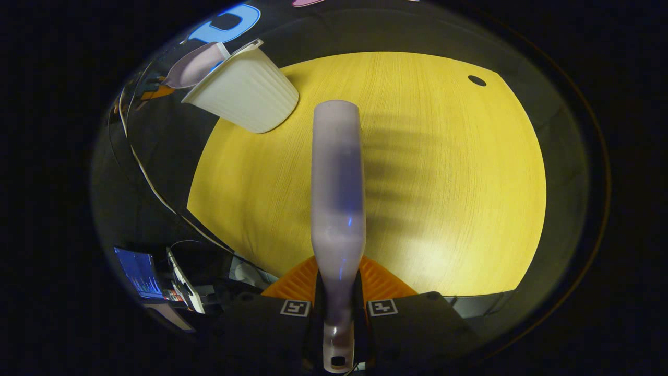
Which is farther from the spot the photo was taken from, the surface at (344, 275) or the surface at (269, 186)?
the surface at (269, 186)
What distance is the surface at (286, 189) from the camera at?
30.5 cm
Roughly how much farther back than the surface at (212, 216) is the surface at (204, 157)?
7.3 cm
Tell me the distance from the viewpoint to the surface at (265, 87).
24.4 cm
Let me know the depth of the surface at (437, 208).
21.3 cm
